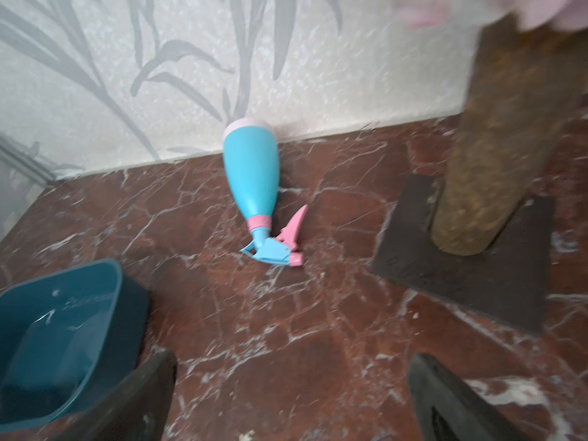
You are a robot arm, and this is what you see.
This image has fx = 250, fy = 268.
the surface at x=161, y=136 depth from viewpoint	53.5cm
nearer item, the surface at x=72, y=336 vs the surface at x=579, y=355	The surface at x=579, y=355
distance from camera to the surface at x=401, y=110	41.8cm
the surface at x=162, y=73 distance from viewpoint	42.8cm
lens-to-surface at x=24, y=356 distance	36.5cm
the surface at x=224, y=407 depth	24.9cm
